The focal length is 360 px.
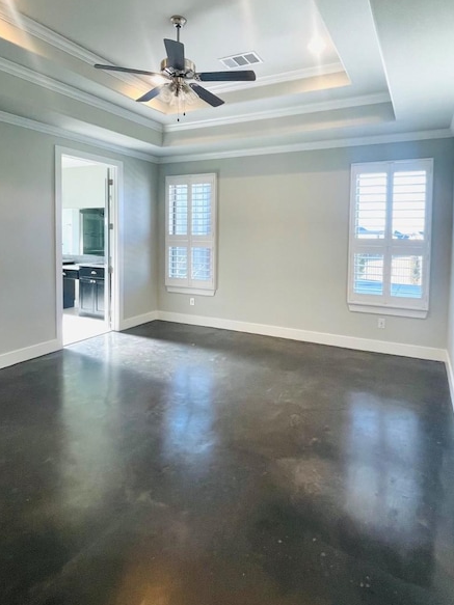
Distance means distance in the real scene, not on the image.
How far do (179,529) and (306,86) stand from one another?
3810 millimetres

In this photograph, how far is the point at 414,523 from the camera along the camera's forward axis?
6.54 feet

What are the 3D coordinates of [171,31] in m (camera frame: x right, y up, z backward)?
(-0.45, 2.22, -2.68)

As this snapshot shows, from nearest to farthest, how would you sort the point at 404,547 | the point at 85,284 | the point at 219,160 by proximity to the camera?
the point at 404,547 < the point at 219,160 < the point at 85,284

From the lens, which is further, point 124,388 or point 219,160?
point 219,160

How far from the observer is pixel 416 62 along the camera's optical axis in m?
2.23

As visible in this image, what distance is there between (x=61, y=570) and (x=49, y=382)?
2.23 m

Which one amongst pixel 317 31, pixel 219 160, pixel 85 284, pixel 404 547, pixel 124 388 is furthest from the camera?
pixel 85 284

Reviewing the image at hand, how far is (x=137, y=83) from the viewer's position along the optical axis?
3657 mm

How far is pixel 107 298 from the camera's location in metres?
5.53

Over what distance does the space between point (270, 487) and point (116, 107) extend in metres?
4.08

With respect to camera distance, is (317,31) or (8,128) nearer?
(317,31)

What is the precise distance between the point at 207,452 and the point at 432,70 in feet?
10.3

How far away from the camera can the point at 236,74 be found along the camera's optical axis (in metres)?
2.43

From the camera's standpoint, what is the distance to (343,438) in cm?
275

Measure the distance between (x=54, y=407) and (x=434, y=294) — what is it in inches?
158

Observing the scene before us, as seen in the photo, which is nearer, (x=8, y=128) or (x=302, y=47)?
(x=302, y=47)

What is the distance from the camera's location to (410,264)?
4.09 meters

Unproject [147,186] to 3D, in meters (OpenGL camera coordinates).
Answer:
(-1.26, 1.89, -5.59)

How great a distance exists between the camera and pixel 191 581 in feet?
5.71

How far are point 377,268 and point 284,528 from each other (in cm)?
318

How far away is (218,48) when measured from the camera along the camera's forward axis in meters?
2.93

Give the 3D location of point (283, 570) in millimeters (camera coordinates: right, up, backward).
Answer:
(255, -1148, -1776)
